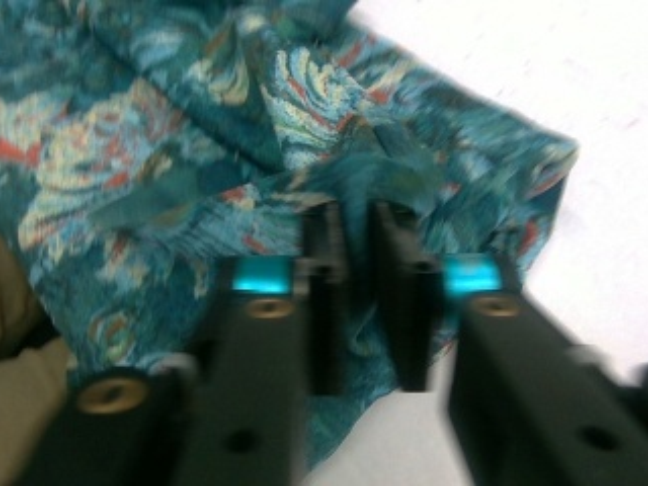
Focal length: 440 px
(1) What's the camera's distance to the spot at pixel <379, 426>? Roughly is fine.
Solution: Roughly 13 centimetres.
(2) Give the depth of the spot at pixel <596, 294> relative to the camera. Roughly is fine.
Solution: Roughly 15 centimetres.
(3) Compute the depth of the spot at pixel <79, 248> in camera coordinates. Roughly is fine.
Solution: Roughly 16 centimetres.
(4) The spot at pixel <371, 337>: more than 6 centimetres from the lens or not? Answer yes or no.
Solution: Yes.
